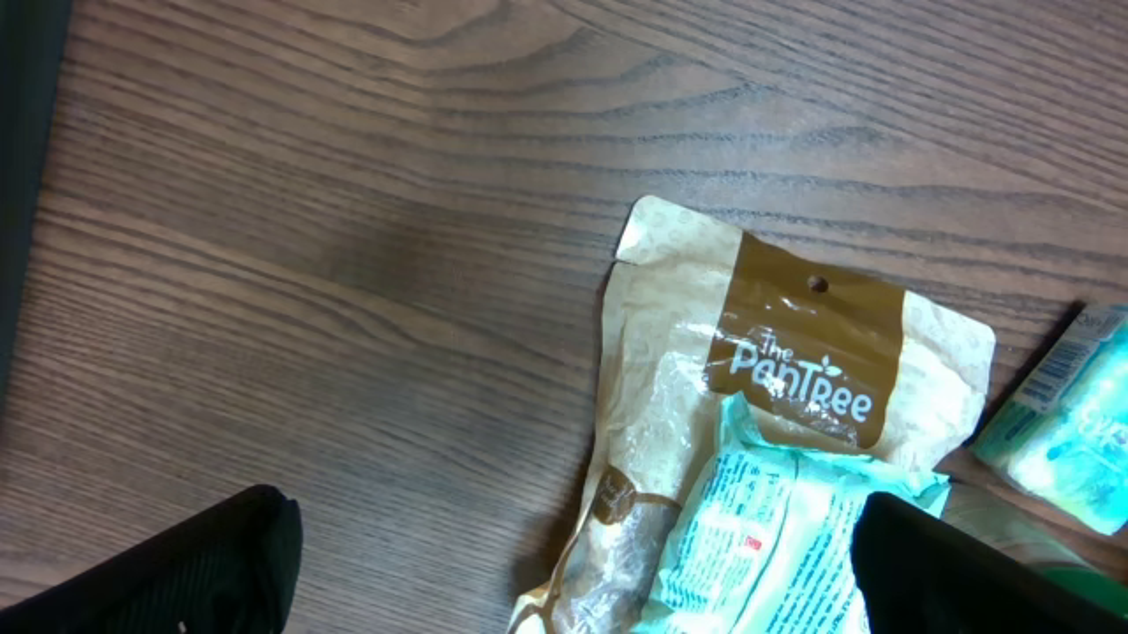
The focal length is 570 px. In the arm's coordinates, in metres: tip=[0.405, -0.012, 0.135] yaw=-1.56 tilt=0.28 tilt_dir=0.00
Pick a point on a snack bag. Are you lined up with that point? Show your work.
Snack bag: pixel (855, 363)
Where the gripper would land: (563, 341)
Offset right in the picture ≈ 0.108 m
Offset up in the picture ≈ -0.002 m
Picture right, in the arm's axes = (cos(yaw), sin(yaw)) = (cos(-1.56), sin(-1.56)) = (0.011, -1.000)
Picture up, in the arm's axes = (-sin(yaw), cos(yaw)) = (1.000, 0.011)
Move = offset right · picture right + offset up · picture up = 0.108 · (0.011, -1.000) + (-0.002) · (1.000, 0.011) = (-0.001, -0.108) m
Goal = tip + move = (0.405, -0.012) + (-0.001, -0.108) = (0.404, -0.120) m
Distance to move = √((-0.001)² + (-0.108)²) = 0.108 m
Lined up (within 0.02 m)? 0.108 ≥ 0.02, so no
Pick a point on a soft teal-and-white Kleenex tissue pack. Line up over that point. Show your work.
Soft teal-and-white Kleenex tissue pack: pixel (1051, 441)
Where the gripper would land: (563, 341)
Offset right in the picture ≈ 0.183 m
Offset up in the picture ≈ -0.031 m
Picture right, in the arm's axes = (cos(yaw), sin(yaw)) = (cos(-1.56), sin(-1.56)) = (0.011, -1.000)
Picture up, in the arm's axes = (-sin(yaw), cos(yaw)) = (1.000, 0.011)
Move = offset right · picture right + offset up · picture up = 0.183 · (0.011, -1.000) + (-0.031) · (1.000, 0.011) = (-0.029, -0.183) m
Goal = tip + move = (0.405, -0.012) + (-0.029, -0.183) = (0.376, -0.195) m
Distance to move = √((-0.029)² + (-0.183)²) = 0.185 m
Lined up before the move (within 0.02 m)? 0.185 ≥ 0.02, so no
